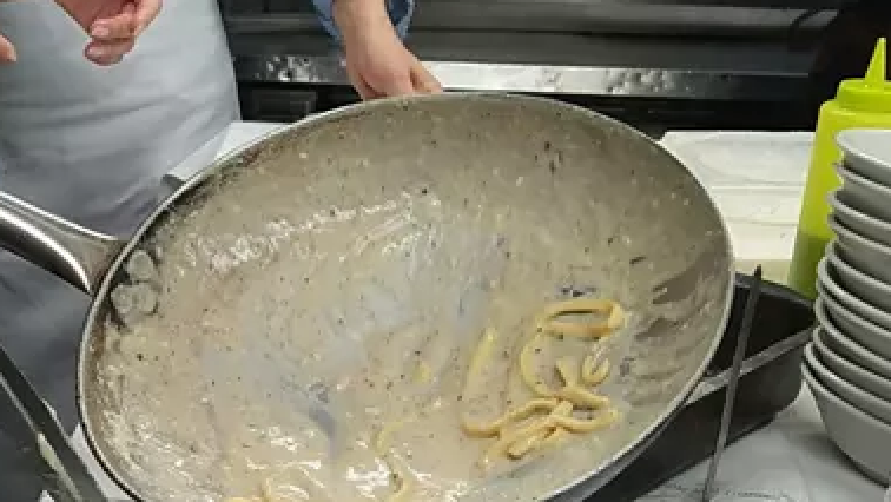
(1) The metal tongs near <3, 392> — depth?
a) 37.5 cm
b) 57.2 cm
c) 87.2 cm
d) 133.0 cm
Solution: c
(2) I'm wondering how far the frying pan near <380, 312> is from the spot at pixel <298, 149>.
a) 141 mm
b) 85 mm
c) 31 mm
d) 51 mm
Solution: b
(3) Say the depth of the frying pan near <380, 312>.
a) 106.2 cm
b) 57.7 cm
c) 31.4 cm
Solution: a
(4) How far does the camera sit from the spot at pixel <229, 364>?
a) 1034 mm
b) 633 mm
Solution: a
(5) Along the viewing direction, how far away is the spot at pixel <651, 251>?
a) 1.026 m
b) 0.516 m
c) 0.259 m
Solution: a
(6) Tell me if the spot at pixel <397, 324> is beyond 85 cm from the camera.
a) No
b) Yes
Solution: b
